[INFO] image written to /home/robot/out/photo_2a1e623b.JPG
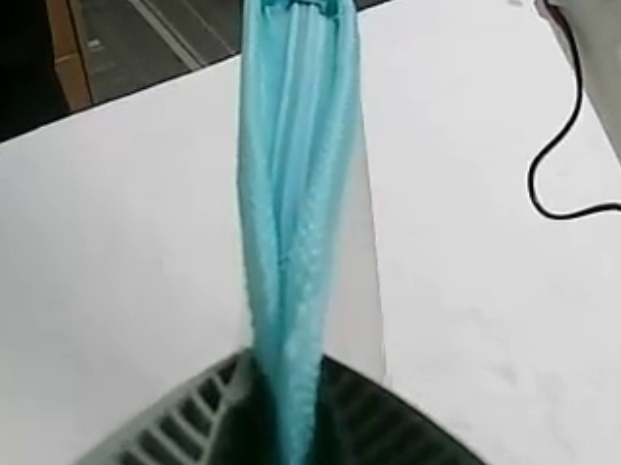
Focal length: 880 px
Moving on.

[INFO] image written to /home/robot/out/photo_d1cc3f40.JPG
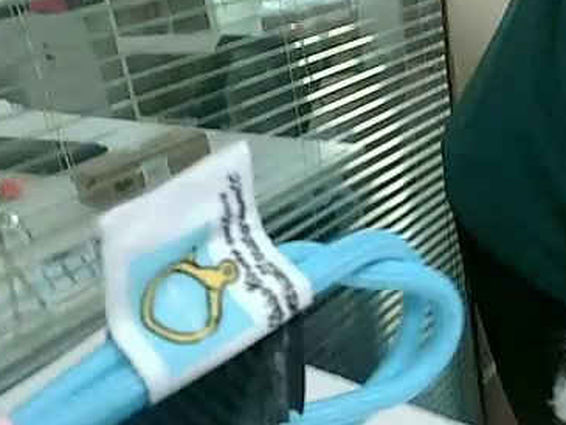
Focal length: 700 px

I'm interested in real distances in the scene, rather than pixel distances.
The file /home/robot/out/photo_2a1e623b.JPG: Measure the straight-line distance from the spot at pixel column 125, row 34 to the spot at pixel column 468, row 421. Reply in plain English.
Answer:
I get 194.1 cm.
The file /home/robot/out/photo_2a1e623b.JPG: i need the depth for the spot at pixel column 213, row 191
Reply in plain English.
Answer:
Depth: 58.1 cm.
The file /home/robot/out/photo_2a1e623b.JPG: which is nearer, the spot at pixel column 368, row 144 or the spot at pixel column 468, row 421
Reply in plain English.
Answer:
It's the spot at pixel column 468, row 421.
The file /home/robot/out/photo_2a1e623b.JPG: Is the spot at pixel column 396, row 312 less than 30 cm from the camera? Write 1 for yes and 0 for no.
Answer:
0
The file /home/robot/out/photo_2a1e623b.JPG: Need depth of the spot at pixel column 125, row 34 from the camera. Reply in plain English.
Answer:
About 221.7 cm from the camera.
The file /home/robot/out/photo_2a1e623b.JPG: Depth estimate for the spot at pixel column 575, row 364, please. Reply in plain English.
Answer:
It's about 48.4 cm away.
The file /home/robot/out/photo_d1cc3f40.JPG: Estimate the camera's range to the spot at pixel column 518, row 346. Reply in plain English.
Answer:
That's 75.6 cm.
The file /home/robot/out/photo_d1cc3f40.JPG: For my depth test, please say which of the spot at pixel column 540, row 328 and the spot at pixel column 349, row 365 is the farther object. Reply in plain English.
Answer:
The spot at pixel column 349, row 365 is farther.
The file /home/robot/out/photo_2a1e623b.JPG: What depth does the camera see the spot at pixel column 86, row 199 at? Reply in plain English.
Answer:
Approximately 57.5 cm.
